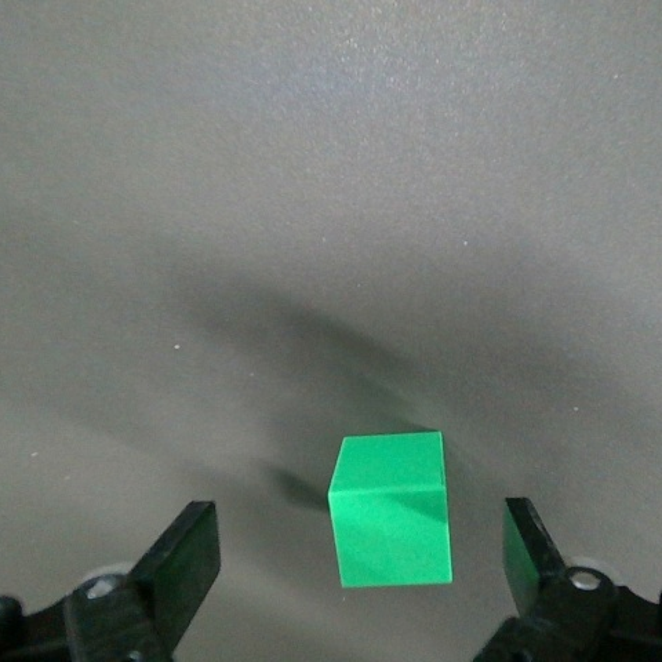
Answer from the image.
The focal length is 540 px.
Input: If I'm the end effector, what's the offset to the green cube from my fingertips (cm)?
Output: Right: 1.0 cm / up: 1.1 cm / back: 0.4 cm.
